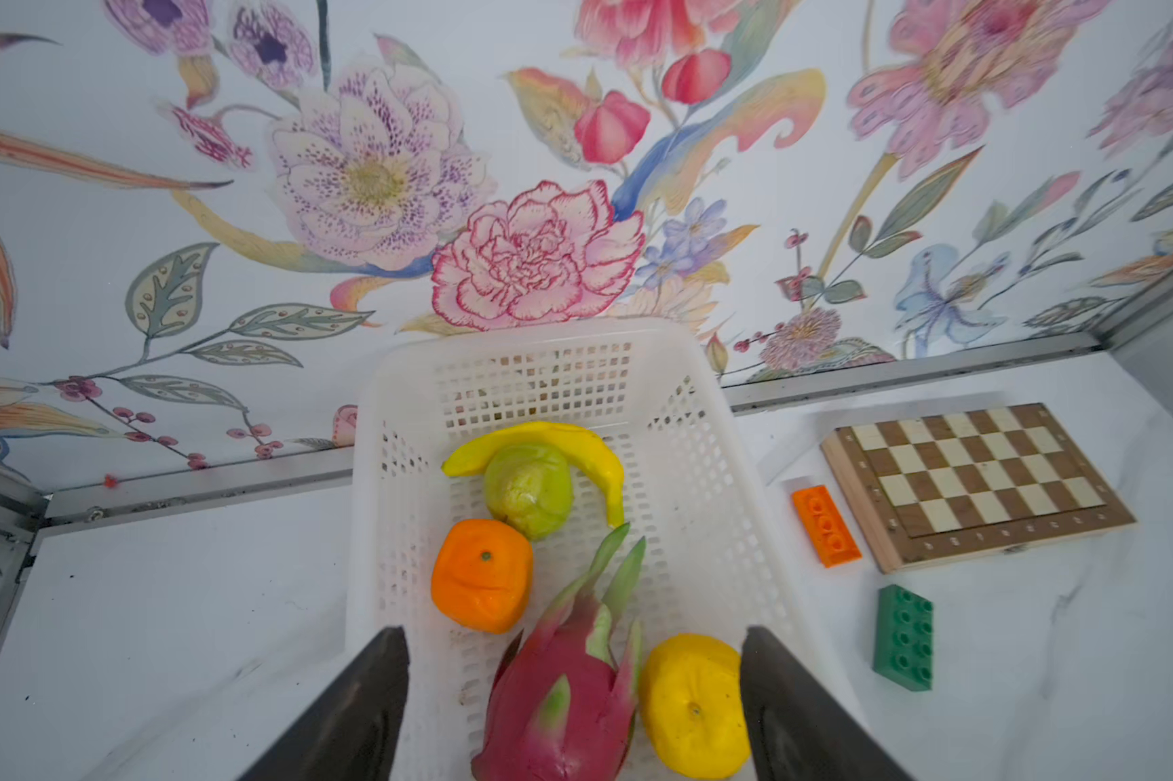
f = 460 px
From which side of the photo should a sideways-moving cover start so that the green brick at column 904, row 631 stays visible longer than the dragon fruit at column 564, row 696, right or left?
left
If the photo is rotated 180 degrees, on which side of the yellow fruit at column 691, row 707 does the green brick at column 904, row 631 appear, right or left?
left
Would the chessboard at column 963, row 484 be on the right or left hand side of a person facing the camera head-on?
left
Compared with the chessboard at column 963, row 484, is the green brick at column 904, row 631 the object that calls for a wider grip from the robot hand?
no
